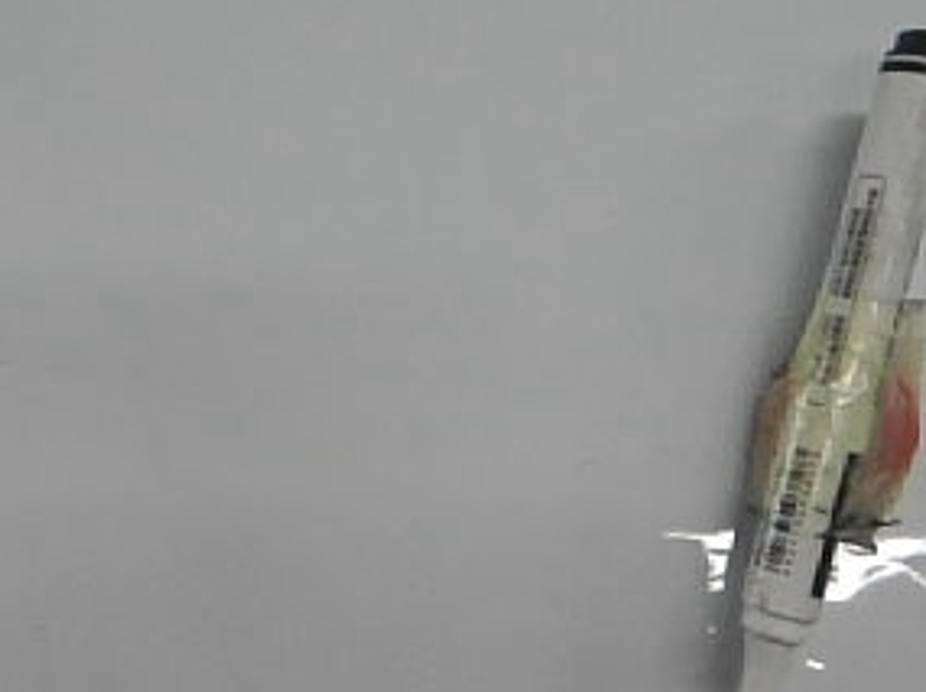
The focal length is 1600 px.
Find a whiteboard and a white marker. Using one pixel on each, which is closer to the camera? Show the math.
Whiteboard: pixel (79, 212), depth ≈ 34.4 cm
White marker: pixel (836, 436), depth ≈ 29.7 cm
Comparison: 29.7 < 34.4
Closer to the camera: white marker
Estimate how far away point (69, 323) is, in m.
0.343
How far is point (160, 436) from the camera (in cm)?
33.9
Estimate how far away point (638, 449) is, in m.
0.327
